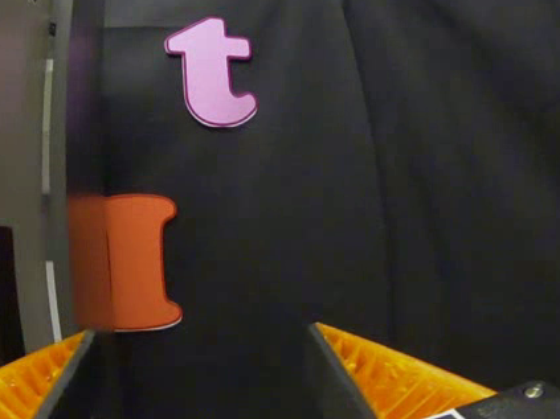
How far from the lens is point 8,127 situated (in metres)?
0.250

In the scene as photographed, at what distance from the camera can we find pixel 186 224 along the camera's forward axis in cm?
78.6

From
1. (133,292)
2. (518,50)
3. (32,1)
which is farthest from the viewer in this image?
(133,292)

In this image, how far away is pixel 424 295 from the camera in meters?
0.780

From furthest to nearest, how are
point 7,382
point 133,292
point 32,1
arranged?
point 133,292
point 32,1
point 7,382

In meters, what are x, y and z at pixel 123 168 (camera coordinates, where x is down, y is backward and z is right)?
(-0.084, -0.759, -0.296)

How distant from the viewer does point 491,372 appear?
630mm

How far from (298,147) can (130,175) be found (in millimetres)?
343

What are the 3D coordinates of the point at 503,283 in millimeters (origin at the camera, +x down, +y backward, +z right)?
(155, -630, 376)

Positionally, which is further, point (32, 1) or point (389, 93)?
point (389, 93)

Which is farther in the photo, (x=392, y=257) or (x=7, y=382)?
(x=392, y=257)

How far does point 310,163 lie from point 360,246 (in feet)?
0.711

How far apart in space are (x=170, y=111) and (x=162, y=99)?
32mm

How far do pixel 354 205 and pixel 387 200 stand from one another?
0.073 m

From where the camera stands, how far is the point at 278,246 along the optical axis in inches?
32.34

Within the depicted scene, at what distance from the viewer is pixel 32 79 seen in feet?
1.018

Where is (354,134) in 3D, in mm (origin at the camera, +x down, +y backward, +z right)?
(-171, -855, 157)

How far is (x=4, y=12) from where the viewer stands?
21.2cm

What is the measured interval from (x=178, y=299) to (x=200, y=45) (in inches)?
23.00

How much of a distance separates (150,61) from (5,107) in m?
0.599

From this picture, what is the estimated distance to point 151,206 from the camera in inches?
30.24

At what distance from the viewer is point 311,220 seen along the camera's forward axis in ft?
2.751
